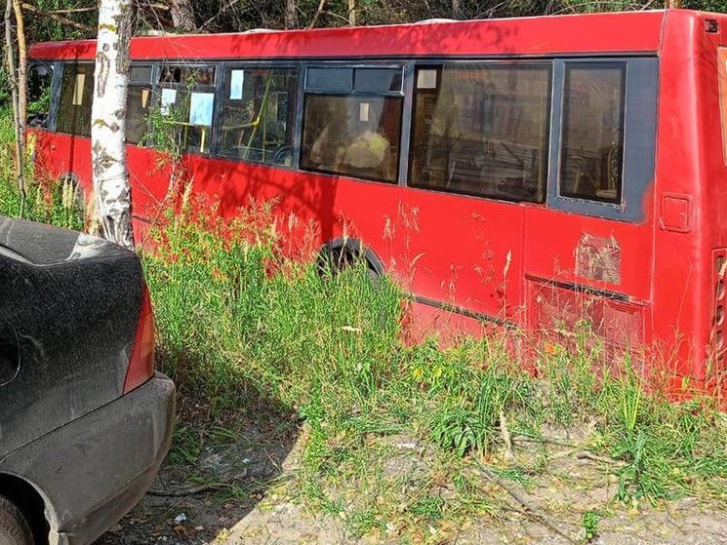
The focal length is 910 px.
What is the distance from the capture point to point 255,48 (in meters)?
9.05

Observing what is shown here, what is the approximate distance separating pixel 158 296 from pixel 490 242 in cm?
244

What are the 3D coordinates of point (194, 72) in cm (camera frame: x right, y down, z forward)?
(-182, -215, 983)

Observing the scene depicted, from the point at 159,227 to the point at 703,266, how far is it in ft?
15.5

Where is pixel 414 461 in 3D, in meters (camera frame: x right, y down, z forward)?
(0.26, 0.98, 4.72)

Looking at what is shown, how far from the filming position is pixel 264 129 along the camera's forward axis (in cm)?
891

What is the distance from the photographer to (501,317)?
6540mm

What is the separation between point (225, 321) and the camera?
6097mm

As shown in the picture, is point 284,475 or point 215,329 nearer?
point 284,475

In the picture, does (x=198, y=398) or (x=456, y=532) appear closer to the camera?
(x=456, y=532)

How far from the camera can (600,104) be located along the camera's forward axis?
5950 mm

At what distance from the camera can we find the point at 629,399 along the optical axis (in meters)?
4.99

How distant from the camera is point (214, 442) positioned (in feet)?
17.1

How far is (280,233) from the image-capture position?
839 cm

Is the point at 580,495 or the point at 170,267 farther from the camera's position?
the point at 170,267

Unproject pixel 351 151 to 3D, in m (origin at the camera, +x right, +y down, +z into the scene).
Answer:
(-0.10, -1.05, 7.96)

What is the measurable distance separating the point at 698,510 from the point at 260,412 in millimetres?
2510

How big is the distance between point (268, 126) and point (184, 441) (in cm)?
439

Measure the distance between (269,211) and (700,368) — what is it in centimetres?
425

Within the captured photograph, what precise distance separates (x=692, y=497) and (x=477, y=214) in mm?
2872

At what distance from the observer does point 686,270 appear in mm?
5431

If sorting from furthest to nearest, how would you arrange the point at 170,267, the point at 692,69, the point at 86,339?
the point at 170,267 > the point at 692,69 > the point at 86,339

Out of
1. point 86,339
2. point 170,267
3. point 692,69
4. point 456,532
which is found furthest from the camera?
point 170,267
